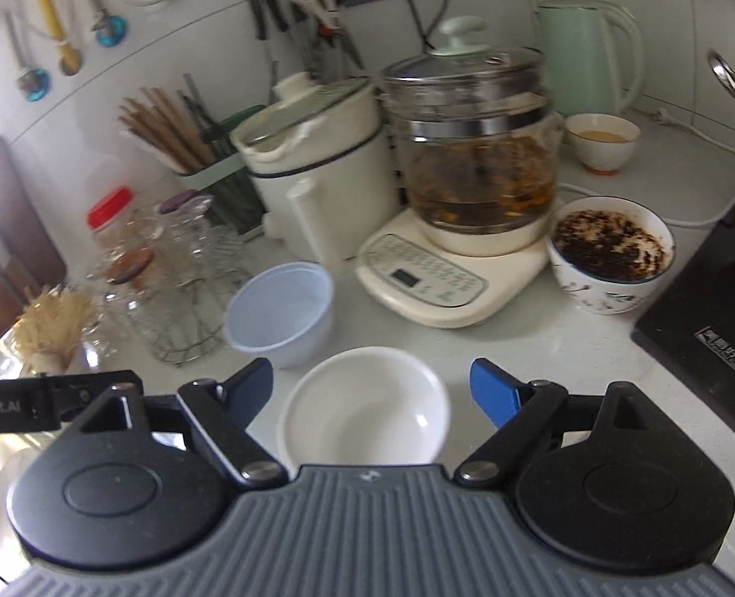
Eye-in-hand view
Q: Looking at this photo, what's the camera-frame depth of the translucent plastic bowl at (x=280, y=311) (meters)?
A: It's about 0.404 m away.
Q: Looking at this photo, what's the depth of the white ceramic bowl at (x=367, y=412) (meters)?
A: It's about 0.296 m away.
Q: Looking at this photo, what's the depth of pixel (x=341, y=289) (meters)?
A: It's about 0.413 m away.
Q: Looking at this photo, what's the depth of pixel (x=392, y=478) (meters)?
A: It's about 0.056 m away.
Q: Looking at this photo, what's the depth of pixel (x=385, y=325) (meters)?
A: It's about 0.359 m away.
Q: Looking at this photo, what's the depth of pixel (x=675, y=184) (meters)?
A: It's about 0.371 m away.
